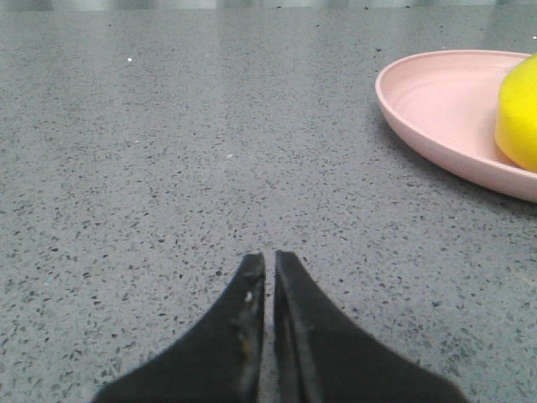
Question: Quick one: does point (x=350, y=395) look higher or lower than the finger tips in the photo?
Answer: lower

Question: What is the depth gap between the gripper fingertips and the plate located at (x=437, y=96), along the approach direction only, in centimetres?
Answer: 21

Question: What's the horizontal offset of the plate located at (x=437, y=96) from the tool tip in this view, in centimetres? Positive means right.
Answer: 13

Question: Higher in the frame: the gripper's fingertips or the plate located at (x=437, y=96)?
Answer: the plate located at (x=437, y=96)

